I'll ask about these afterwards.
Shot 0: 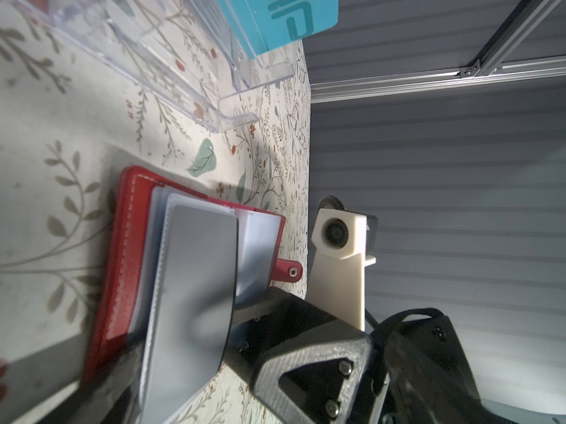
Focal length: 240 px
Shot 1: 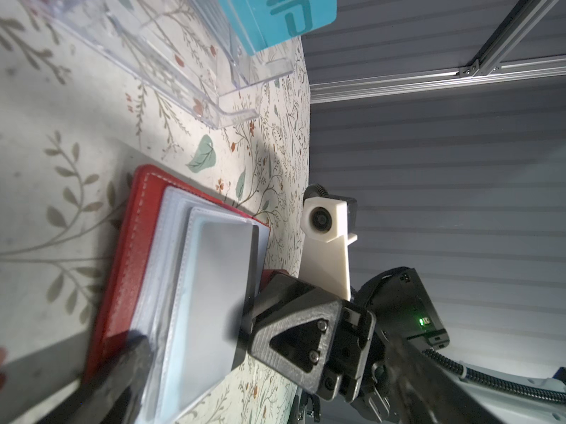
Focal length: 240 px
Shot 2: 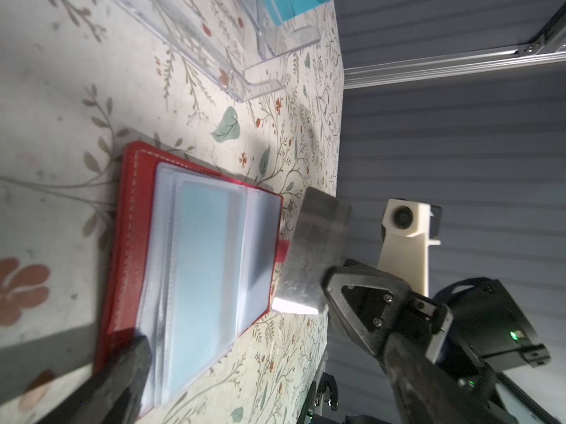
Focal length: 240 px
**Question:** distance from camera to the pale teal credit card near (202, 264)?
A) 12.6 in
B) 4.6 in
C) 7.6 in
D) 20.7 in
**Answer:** B)

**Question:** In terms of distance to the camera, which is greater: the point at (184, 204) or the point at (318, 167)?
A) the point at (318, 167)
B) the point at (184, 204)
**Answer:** A)

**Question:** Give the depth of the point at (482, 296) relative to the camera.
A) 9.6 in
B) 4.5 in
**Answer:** A)

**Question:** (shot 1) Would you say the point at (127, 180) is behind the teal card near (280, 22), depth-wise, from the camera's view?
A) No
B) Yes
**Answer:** A)

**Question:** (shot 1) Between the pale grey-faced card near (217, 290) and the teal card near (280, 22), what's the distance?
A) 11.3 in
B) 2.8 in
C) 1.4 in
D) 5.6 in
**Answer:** D)

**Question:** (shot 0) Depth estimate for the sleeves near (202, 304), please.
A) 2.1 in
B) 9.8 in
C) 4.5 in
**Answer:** C)

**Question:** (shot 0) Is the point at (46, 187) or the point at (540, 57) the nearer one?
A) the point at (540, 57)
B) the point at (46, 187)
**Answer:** B)

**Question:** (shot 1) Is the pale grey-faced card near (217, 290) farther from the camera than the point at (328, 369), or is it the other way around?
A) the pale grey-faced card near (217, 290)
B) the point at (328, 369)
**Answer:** B)

